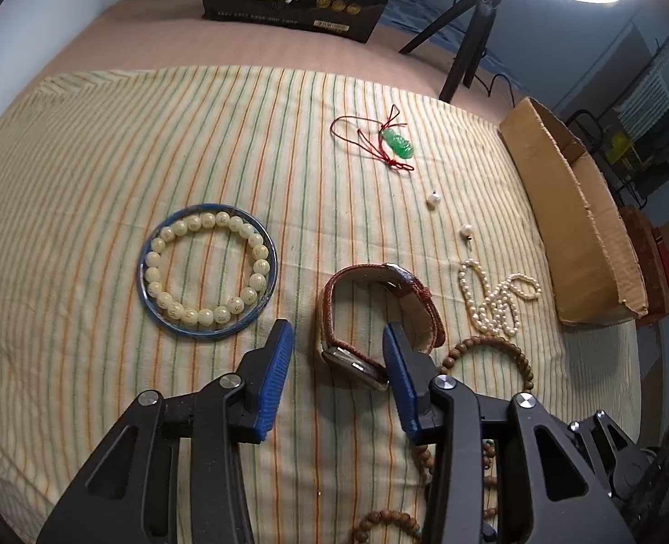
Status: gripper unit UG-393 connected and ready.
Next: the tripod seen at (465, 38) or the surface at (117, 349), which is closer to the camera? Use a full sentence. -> In the depth comparison of the tripod seen at (465, 38) and the surface at (117, 349), the closer one is the surface at (117, 349).
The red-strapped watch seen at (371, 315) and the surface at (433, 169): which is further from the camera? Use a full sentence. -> In terms of distance to the camera, between the red-strapped watch seen at (371, 315) and the surface at (433, 169) the larger belongs to the surface at (433, 169).
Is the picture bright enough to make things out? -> Yes, fairly well lit
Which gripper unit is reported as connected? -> UG-393
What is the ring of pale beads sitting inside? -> The pale beads are sitting inside a round blue ring.
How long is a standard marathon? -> A standard marathon is about 42.2 kilometres long.
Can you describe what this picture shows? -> A two-fingered robot gripper is poised over a striped cloth where a watch, bracelets, a pearl necklace and a green pendant are laid out.
